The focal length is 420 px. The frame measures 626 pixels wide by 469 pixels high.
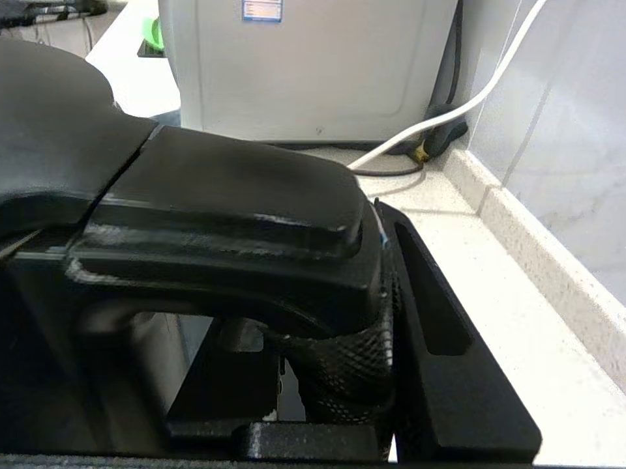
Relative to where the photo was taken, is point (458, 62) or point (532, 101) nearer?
point (532, 101)

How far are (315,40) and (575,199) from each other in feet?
1.108

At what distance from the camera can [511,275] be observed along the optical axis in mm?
454

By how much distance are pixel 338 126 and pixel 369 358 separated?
21.93 inches

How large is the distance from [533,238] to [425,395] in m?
0.437

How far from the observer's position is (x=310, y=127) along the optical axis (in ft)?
1.947

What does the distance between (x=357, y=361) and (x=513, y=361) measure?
13.61 inches

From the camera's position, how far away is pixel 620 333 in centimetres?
35.4

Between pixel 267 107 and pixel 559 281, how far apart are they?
39.4cm

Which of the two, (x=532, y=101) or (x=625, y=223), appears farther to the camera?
(x=532, y=101)

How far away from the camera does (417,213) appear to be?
529 mm

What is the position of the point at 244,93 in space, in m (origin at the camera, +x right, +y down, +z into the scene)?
(-0.088, -0.180, 0.541)

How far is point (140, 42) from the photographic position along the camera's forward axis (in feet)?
3.288

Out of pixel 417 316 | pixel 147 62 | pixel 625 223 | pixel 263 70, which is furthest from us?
pixel 147 62

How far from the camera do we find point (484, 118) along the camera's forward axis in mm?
544

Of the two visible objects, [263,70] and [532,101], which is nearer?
[532,101]

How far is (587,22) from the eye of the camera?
1.310 feet

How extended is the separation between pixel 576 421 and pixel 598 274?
0.440 ft

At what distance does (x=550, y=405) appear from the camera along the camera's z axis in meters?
0.335

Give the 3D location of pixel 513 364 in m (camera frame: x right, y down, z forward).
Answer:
(0.169, 0.111, 0.363)

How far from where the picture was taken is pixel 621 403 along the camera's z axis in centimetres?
34.3

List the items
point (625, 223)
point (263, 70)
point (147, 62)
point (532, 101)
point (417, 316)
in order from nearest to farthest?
point (417, 316) → point (625, 223) → point (532, 101) → point (263, 70) → point (147, 62)

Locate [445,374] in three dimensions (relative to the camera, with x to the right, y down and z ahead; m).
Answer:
(0.022, 0.023, 0.071)
